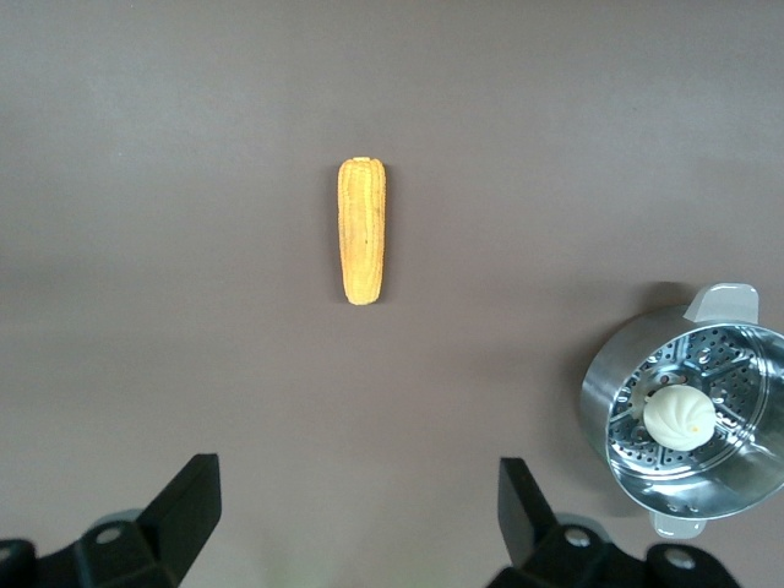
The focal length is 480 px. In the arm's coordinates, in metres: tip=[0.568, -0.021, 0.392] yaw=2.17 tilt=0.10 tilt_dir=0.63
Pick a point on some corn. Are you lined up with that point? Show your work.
Corn: pixel (360, 177)
Where the gripper would land: (380, 280)
Offset right in the image ≈ -0.018 m
Offset up in the image ≈ 0.110 m
Image right, in the arm's axes = (cos(yaw), sin(yaw)) = (cos(2.17), sin(2.17)) = (-0.564, 0.826)
Image up, in the arm's axes = (-sin(yaw), cos(yaw)) = (-0.826, -0.564)
Move = offset right × image right + offset up × image up = -0.018 × (-0.564, 0.826) + 0.110 × (-0.826, -0.564) = (-0.081, -0.077) m
Target = tip + move = (0.568, -0.021) + (-0.081, -0.077) = (0.487, -0.098) m
Distance to move = √((-0.081)² + (-0.077)²) = 0.112 m
Lined up (within 0.02 m)? 0.112 ≥ 0.02, so no
